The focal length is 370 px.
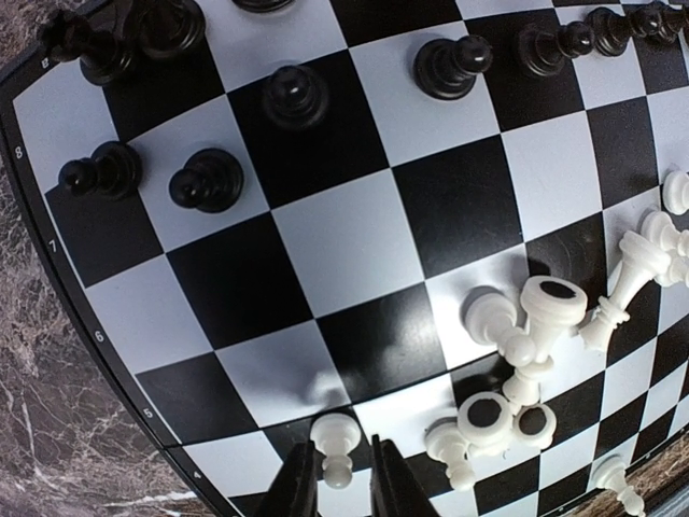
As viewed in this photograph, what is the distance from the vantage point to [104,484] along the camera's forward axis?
0.143m

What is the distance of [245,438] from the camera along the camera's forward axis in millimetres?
112

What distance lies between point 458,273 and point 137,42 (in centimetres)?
10.4

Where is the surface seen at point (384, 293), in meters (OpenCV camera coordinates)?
(0.013, 0.009, 0.098)

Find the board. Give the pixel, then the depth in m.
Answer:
(48,250), 0.090 m

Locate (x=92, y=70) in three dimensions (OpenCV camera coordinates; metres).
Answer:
(-0.059, -0.046, 0.069)

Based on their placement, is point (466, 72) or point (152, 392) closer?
point (466, 72)

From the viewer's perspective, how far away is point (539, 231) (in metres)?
0.095

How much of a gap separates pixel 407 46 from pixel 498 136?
33 mm

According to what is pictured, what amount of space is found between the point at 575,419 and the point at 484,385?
0.056 m

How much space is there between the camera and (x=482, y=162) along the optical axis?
3.49 inches

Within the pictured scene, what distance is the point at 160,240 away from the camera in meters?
0.091

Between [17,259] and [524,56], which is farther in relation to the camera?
[17,259]

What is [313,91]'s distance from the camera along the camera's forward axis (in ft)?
0.244

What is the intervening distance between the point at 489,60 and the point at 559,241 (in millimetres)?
61

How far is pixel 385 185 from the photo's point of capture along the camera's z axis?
9.0 cm

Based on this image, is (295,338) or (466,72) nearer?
(466,72)

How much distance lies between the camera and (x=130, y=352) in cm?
10.1
